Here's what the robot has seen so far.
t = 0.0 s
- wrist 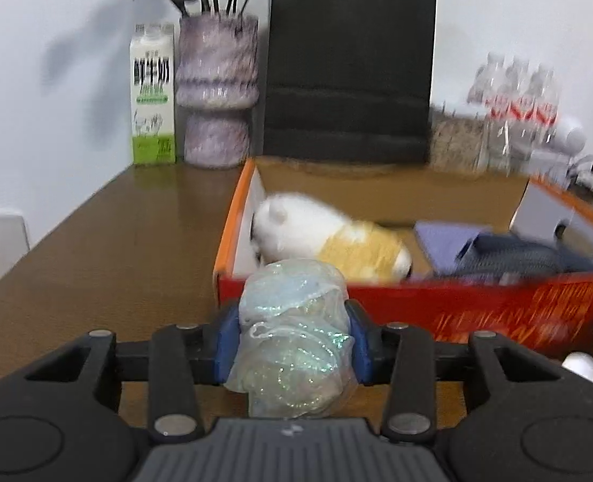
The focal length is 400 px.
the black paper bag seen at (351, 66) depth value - 55.8 cm
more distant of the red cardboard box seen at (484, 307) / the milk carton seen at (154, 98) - The milk carton
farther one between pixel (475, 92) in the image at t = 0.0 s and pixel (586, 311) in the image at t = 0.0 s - Pixel (475, 92) in the image at t = 0.0 s
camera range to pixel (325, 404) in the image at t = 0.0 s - 12.1 cm
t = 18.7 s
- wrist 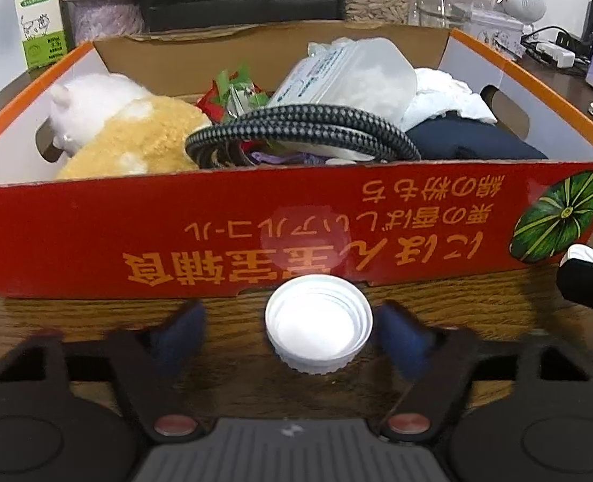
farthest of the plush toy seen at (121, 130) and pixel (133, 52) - Pixel (133, 52)
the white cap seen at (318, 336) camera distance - 14.9 cm
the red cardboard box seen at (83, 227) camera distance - 13.6 cm
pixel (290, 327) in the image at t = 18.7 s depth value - 15.1 cm
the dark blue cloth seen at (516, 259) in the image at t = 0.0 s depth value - 19.5 cm
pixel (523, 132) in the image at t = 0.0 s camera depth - 64.1 cm
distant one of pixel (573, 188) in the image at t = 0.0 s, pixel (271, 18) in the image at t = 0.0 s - Pixel (573, 188) in the image at t = 0.0 s
